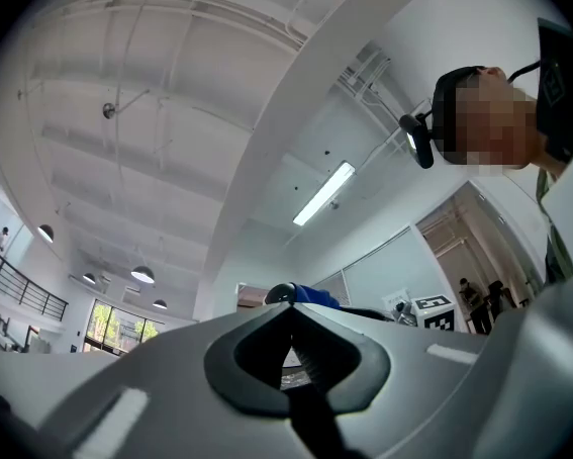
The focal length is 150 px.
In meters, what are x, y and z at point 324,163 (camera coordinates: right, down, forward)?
(0.647, -1.133, 2.433)

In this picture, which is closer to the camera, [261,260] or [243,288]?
[243,288]

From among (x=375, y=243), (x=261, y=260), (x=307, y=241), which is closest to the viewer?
(x=375, y=243)

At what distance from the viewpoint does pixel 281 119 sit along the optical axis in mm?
674

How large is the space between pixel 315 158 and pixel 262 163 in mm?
1827

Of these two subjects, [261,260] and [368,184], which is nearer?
[368,184]

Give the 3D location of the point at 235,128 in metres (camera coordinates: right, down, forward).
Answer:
(-0.729, -1.431, 1.903)

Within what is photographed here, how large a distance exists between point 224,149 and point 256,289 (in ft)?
8.195

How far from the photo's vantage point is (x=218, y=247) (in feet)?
4.750

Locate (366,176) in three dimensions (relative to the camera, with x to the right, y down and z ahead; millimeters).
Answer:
(1459, -983, 2517)

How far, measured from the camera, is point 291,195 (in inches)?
116.71

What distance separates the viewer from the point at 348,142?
213.7 cm

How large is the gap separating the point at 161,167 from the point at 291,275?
335.2 centimetres

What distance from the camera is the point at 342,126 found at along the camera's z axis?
6.424ft

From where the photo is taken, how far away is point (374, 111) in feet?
5.186

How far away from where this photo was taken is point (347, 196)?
286.8 centimetres

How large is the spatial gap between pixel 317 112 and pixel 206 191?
2266 mm

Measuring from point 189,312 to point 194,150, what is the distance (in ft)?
18.709

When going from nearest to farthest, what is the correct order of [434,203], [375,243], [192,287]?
[434,203], [375,243], [192,287]

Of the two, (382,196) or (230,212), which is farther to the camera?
(382,196)

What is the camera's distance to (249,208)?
1.113 metres

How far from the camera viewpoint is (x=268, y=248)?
3437mm

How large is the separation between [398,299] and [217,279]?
2.879 metres
